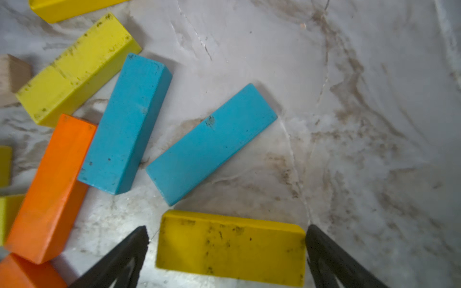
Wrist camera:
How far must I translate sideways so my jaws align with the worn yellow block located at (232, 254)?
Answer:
0.2 centimetres to the right
